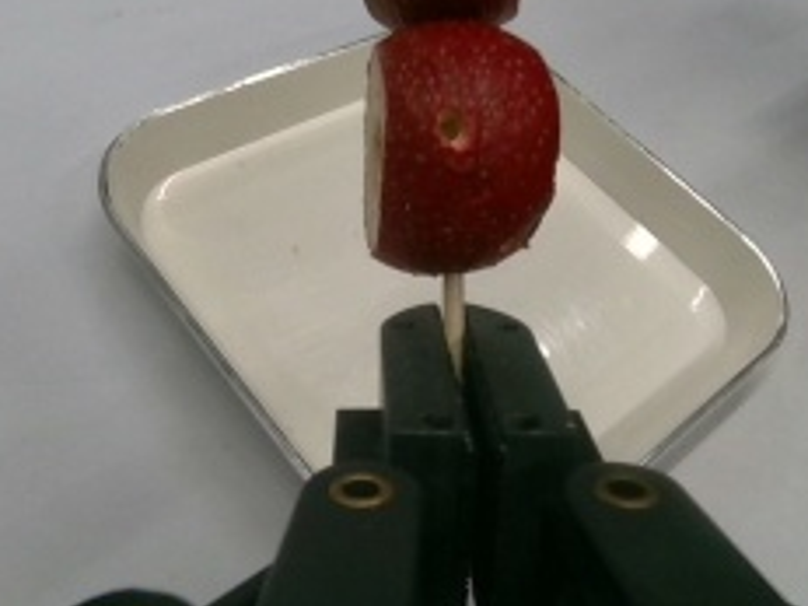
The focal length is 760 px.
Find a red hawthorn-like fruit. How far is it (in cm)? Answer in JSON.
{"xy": [459, 89], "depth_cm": 8.3}
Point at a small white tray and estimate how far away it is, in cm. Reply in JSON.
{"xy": [641, 288], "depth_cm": 22.5}
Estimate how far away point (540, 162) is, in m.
0.087
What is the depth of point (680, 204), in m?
0.230
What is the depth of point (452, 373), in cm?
9.1
